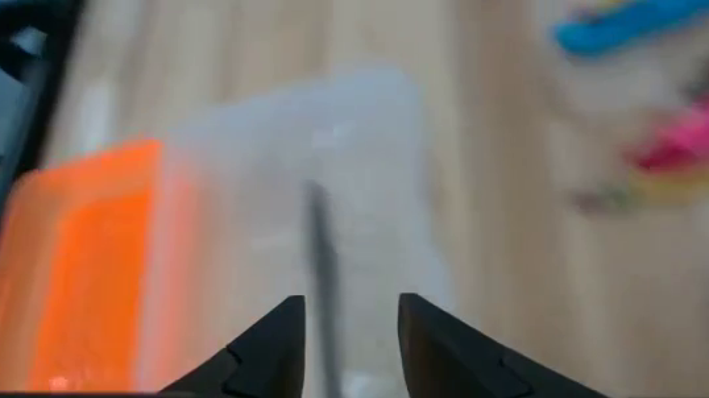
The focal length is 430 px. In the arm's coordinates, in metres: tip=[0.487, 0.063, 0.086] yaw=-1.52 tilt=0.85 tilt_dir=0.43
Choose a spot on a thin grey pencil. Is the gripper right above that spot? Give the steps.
Thin grey pencil: at (322, 297)
Going straight down, the gripper lands at: (417, 361)
Error right in the image ≈ -0.041 m
Error up in the image ≈ 0.032 m
Image right, in the arm's axes = (cos(yaw), sin(yaw)) = (cos(-1.52), sin(-1.52)) = (0.051, -0.999)
Image up, in the arm's axes = (-sin(yaw), cos(yaw)) = (0.999, 0.051)
Move = error right × image right + error up × image up = -0.041 × (0.051, -0.999) + 0.032 × (0.999, 0.051) = (0.030, 0.043) m
Goal = tip + move = (0.487, 0.063) + (0.030, 0.043) = (0.517, 0.106) m
Distance to move = √(0.030² + 0.043²) = 0.052 m
Lined up (within 0.02 m)? 0.052 ≥ 0.02, so no
